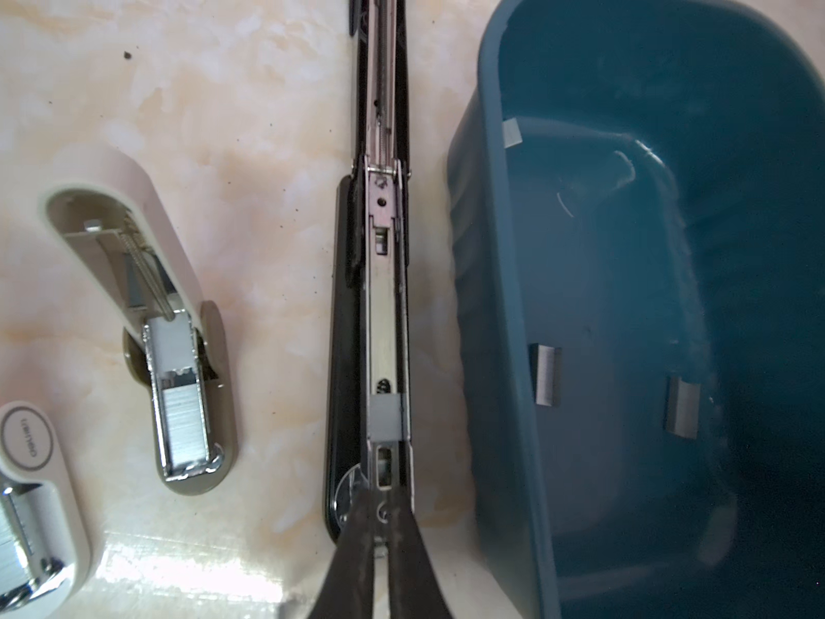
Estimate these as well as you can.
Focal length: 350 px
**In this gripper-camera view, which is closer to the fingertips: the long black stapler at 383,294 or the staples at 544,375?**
The long black stapler

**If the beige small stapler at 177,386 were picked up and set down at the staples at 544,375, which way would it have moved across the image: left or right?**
Right

